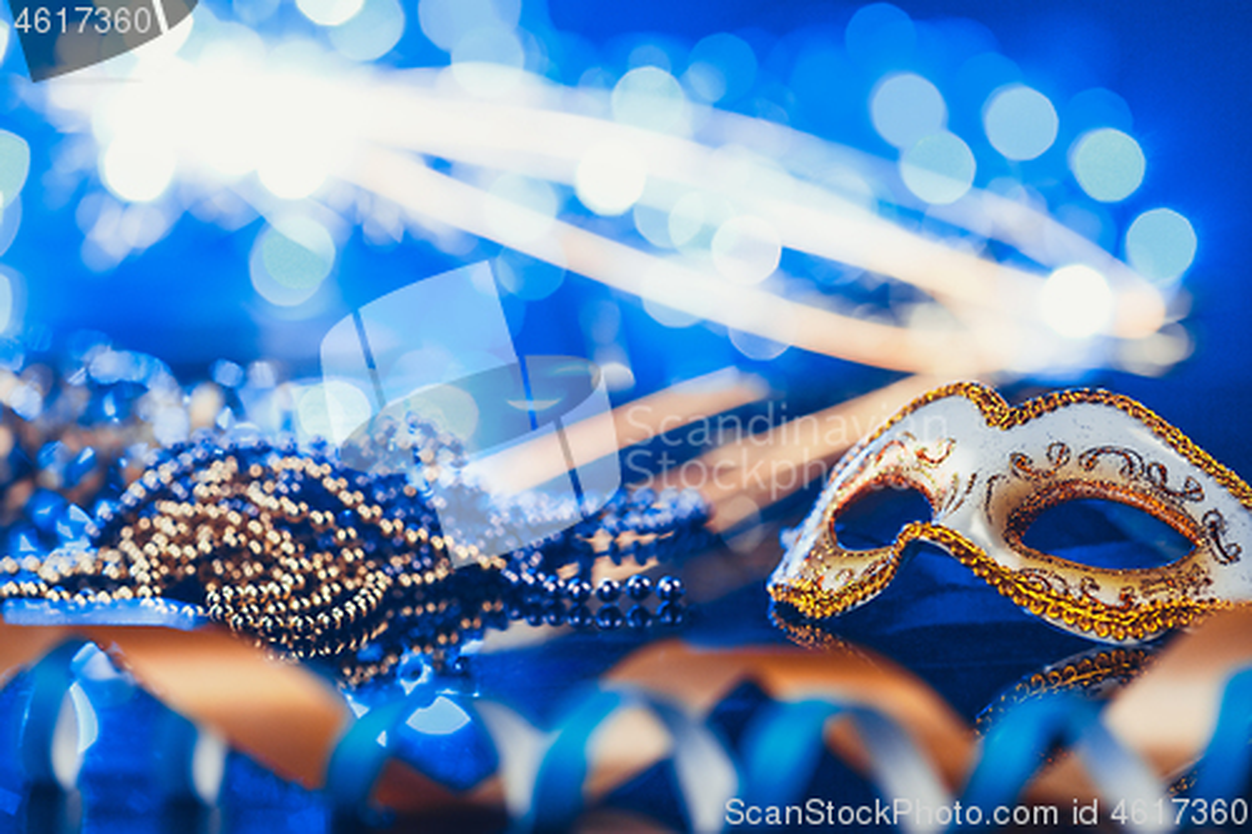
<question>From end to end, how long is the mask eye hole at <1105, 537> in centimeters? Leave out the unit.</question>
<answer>4.7</answer>
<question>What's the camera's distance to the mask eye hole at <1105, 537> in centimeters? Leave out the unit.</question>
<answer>27.6</answer>
